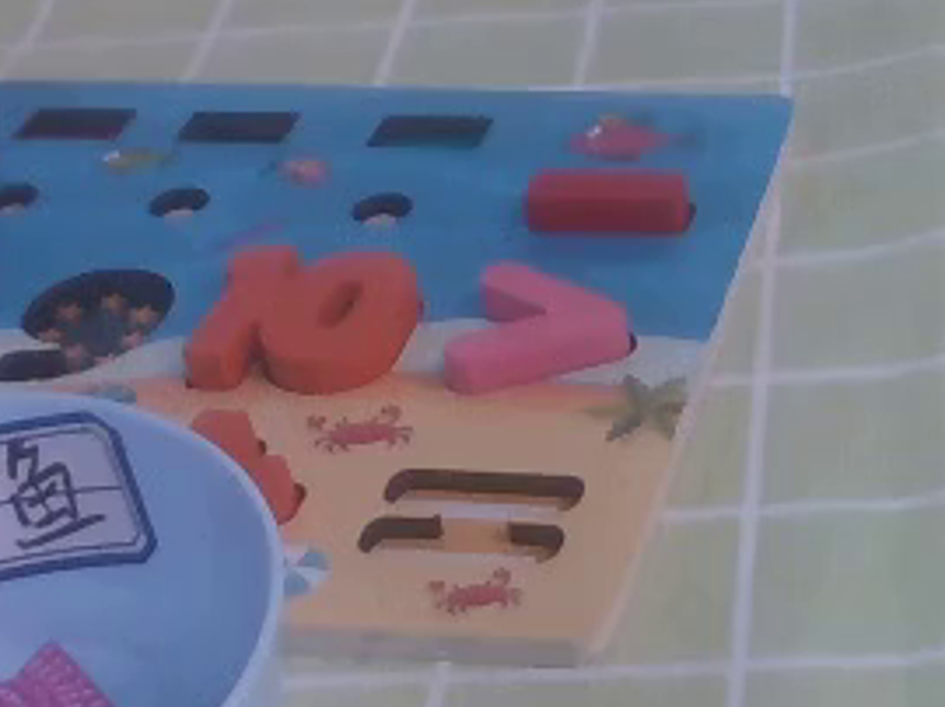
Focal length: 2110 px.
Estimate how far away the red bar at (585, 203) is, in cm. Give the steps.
True size ~ 3.4 cm
Endpoints: (523, 203), (691, 203)
Size in the image = 691 - 523 = 168 px
Distance from the camera = focal length * true size / size in the image = 2110 * 3.4 / 168 = 42.7 cm
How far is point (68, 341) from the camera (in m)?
0.417
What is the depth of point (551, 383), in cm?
39.1
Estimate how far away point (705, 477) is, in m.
0.372
